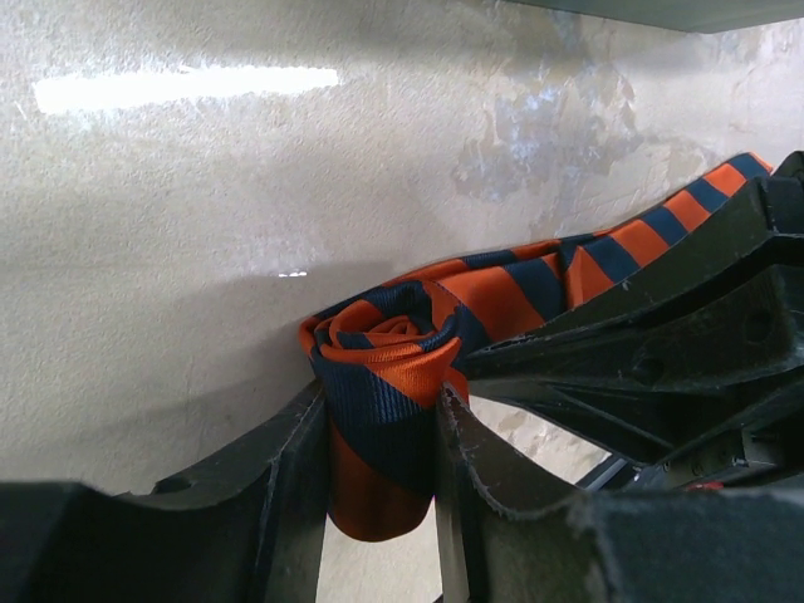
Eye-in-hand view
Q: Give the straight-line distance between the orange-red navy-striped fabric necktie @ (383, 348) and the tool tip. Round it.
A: 3 centimetres.
